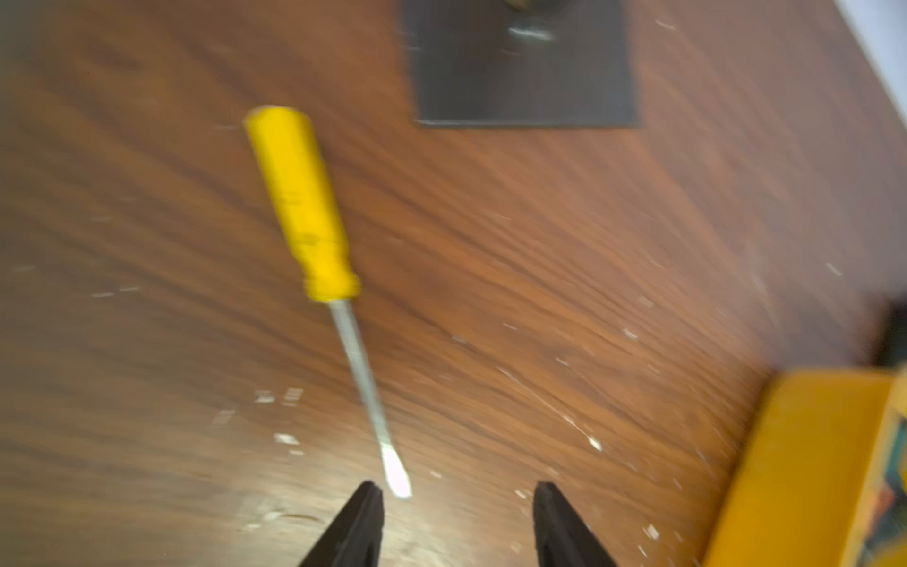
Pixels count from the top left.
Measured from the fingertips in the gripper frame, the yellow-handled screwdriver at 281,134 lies 64 mm left, 88 mm up and 70 mm forward.
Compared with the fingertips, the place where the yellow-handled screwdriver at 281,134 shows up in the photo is higher.
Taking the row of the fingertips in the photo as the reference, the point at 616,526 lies below it.
